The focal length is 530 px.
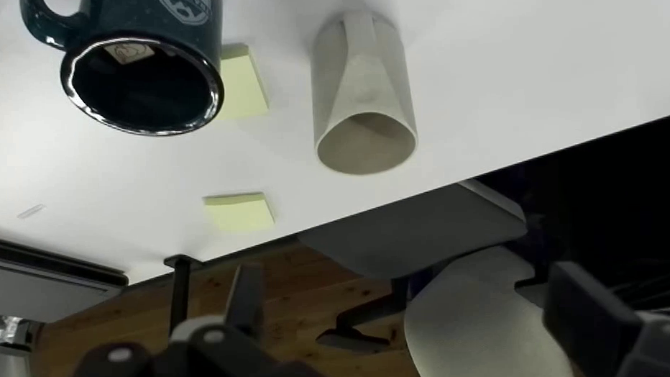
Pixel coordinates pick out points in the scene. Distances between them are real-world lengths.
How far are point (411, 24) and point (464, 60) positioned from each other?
0.234 ft

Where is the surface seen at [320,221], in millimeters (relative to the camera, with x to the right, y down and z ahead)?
(-20, 47, 734)

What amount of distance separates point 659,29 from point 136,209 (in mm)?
594

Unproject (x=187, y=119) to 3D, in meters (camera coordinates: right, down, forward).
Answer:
(-0.106, -0.050, 0.376)

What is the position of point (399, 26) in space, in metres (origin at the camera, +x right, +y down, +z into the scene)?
(0.052, -0.132, 0.440)

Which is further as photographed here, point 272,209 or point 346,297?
point 346,297

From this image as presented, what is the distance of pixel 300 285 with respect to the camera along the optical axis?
2.14m

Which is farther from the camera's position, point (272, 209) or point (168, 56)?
point (272, 209)

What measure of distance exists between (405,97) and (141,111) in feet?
0.64

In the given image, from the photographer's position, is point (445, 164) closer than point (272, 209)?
Yes

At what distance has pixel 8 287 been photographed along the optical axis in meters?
0.81

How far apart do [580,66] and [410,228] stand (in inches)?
32.33

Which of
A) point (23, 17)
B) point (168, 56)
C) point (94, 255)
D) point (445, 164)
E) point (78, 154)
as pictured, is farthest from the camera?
point (94, 255)

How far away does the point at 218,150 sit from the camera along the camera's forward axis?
572 millimetres

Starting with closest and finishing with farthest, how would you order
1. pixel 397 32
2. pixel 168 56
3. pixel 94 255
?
pixel 168 56
pixel 397 32
pixel 94 255

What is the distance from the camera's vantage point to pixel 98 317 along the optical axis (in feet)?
8.25

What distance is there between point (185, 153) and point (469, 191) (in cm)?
76.4

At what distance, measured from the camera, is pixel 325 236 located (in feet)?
4.24

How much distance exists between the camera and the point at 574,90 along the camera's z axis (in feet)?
1.74

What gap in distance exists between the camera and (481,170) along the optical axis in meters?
0.65

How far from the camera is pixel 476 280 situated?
1.46 meters

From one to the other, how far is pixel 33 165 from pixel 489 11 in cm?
48.9

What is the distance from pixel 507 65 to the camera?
49.2 cm
